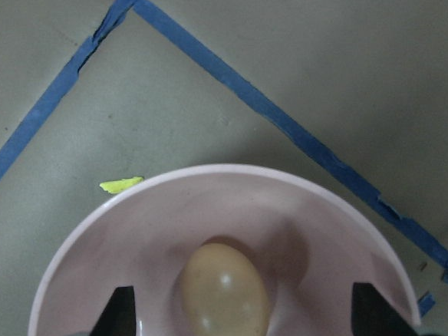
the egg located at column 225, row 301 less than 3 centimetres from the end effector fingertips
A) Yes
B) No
A
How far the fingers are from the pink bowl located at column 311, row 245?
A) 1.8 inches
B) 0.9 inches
A
